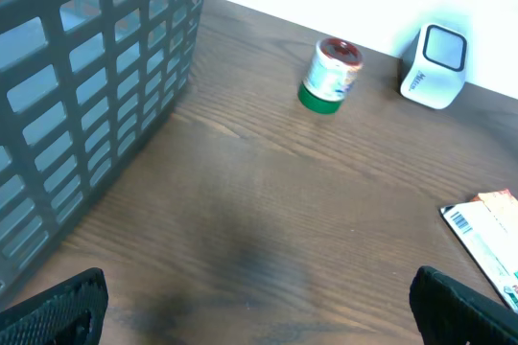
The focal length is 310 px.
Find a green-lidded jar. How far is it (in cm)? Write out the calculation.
Position in the image: (327, 82)
Endpoints: (317, 111), (344, 41)
Span in the image = sqrt((344 - 317)^2 + (111 - 41)^2) = 75 px
Real span: about 9.7 cm
Depth = focal length * real span / span in the image = 310 * 9.7 / 75 = 40.1 cm
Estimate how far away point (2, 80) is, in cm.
12.3
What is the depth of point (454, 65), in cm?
47.2
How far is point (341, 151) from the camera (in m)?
0.41
